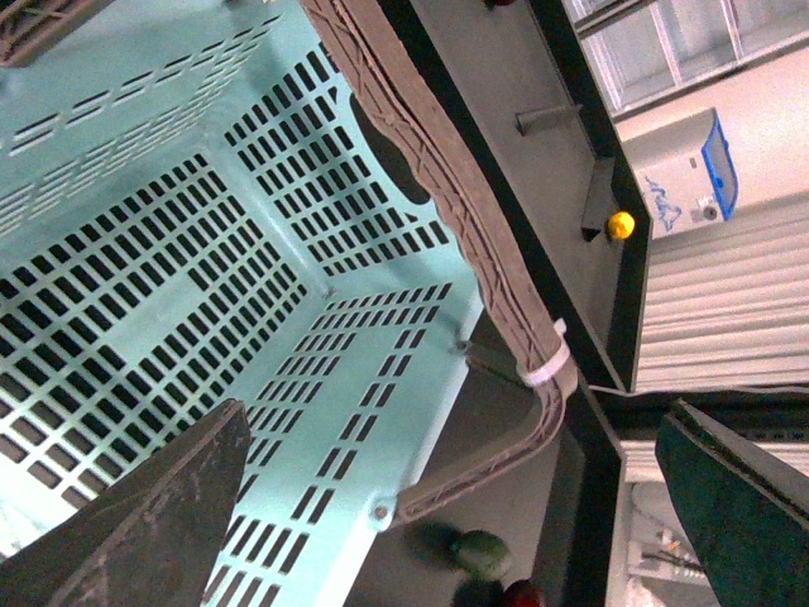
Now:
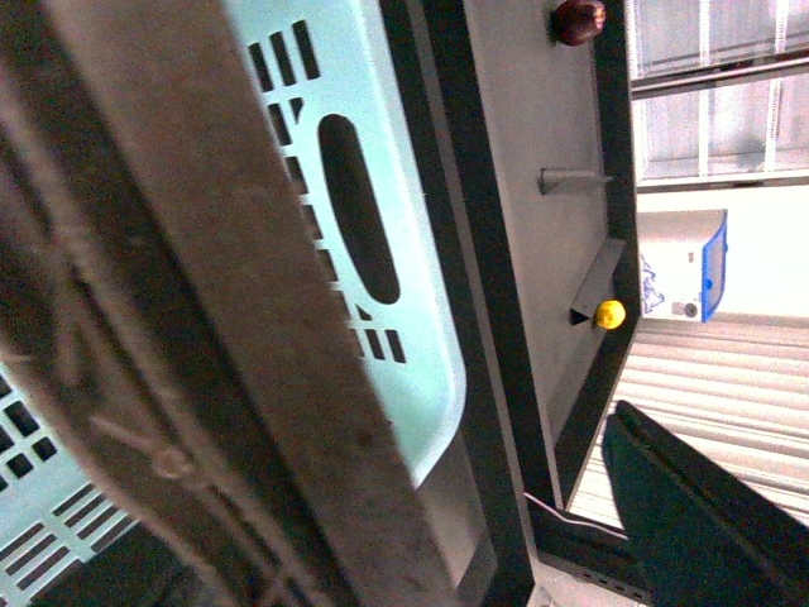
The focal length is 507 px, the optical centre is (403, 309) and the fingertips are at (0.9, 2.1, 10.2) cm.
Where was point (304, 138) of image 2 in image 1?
[343, 112]
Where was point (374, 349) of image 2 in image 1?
[425, 241]
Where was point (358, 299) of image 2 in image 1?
[405, 208]
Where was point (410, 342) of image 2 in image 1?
[446, 224]
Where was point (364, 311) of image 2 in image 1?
[411, 215]
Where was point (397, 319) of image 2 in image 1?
[434, 211]
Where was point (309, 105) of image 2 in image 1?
[340, 90]
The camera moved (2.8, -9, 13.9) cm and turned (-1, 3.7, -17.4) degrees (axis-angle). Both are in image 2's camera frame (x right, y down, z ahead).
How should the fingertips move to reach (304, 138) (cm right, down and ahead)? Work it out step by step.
Same point in image 1: (343, 112)
Lens distortion: small
Corrected for the turn = (343, 112) rotated by (1, -3.7, 17.4) degrees = (374, 87)
Parallax in x = 374 − 304 = 70 px
Pixels from centre = 374 − 403 = -29 px
Depth = (focal length × move right − pixels from centre × move ahead) / parallax = (507 × 2.8 − (-29) × 13.9) / 70 = (1419.6 − (-403.1)) / 70 = 1822.7 / 70 = 26.0 cm
Right of the camera = (x − centre x) × depth / focal length = (304 − 403) × 26.0 / 507 = -5.1 cm
Down from the camera = (y − centre y) × depth / focal length = (138 − 309) × 26.0 / 507 = -8.8 cm
Offset = (right, down, depth) − fingertips = (-5.1, -8.8, 26.0) − (0.9, 2.1, 10.2) = (-6.0, -10.9, 15.8) cm
Would closing now pinch that exact spot? no
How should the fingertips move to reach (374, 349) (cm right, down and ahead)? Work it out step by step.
Same point in image 1: (425, 241)
Lens distortion: small
Corrected for the turn = (425, 241) rotated by (1, -3.7, 17.4) degrees = (413, 237)
Parallax in y = 237 − 349 = -112 px
Pixels from centre = 237 − 309 = -72 px
Depth = (focal length × move down − pixels from centre × move ahead) / parallax = (507 × (-9) − (-72) × 13.9) / (-112) = (-4563 − (-1000.8)) / (-112) = -3562.2 / (-112) = 31.8 cm
Right of the camera = (x − centre x) × depth / focal length = (374 − 403) × 31.8 / 507 = -1.8 cm
Down from the camera = (y − centre y) × depth / focal length = (349 − 309) × 31.8 / 507 = 2.5 cm
Offset = (right, down, depth) − fingertips = (-1.8, 2.5, 31.8) − (0.9, 2.1, 10.2) = (-2.7, 0.4, 21.6) cm
Would closing now pinch that exact spot? no
